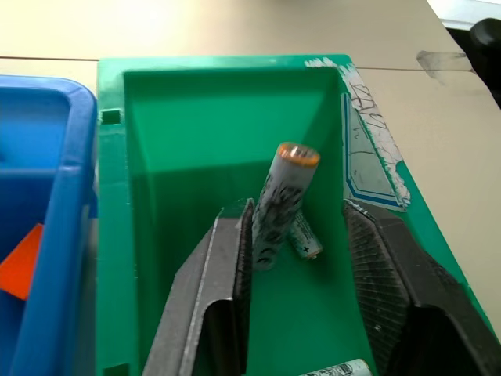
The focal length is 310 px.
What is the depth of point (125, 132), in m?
0.131
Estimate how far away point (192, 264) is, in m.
0.066
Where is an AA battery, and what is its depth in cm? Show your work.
Pixel: (303, 240)
Edges: (291, 243), (312, 231)
Size in pixels = sqrt((312 - 291)^2 + (243 - 231)^2) = 24 px
Actual size: about 1.5 cm
Depth = focal length * actual size / size in pixels = 310 * 1.5 / 24 = 19.4 cm
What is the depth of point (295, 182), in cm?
14.1
